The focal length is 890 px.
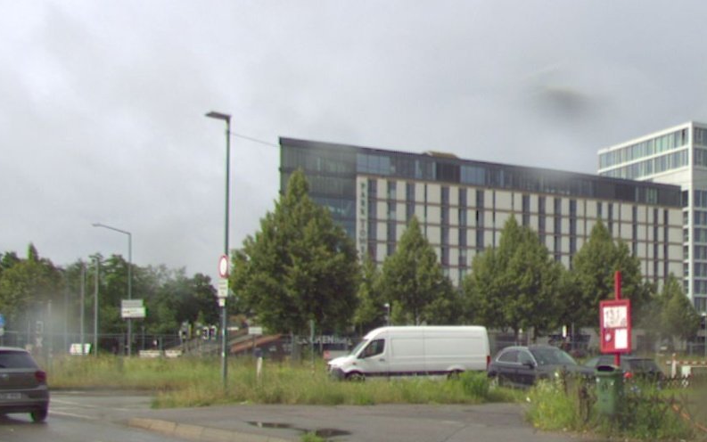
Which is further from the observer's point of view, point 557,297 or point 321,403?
point 557,297

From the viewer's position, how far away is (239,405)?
21921 mm

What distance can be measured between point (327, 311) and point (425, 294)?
891cm

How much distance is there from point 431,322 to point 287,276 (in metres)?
13.4

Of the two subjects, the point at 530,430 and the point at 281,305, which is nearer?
the point at 530,430

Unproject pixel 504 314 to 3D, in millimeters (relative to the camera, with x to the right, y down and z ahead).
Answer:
(12917, 7691, 75465)

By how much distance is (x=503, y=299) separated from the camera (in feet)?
249

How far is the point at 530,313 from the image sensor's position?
73658 millimetres

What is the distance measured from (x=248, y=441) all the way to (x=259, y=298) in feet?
177

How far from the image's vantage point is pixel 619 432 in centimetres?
1223

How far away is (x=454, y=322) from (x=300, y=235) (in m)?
15.7

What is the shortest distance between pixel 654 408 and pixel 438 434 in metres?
3.60

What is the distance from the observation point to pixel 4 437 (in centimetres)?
1579

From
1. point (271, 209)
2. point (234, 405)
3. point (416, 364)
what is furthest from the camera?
point (271, 209)

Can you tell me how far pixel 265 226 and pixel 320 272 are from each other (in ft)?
25.0

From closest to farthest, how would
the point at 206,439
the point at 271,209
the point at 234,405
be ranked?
the point at 206,439, the point at 234,405, the point at 271,209

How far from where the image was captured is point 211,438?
45.8ft

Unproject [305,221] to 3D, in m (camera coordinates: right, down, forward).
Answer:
(-3.57, 0.14, 70.04)

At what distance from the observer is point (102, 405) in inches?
1293

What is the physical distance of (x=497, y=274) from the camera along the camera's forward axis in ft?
253

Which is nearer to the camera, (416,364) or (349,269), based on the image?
(416,364)

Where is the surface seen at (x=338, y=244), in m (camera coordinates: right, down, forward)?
(-1.06, 1.84, 71.43)

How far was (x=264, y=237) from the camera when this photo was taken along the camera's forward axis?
224 feet
